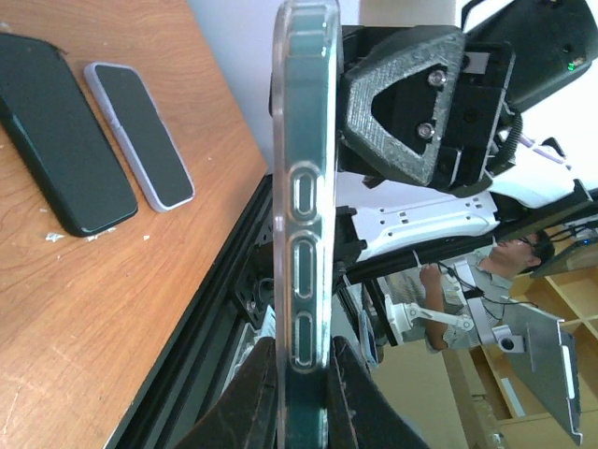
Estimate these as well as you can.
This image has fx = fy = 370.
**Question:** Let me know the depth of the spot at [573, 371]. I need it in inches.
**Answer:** 23.1 inches

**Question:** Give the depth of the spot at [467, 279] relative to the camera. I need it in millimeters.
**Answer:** 809 millimeters

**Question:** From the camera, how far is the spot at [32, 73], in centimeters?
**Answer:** 26.2 centimeters

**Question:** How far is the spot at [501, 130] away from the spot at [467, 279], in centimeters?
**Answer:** 63.1 centimeters

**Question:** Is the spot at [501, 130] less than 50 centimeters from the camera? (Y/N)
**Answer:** Y

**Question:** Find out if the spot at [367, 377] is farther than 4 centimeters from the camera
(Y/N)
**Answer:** Y

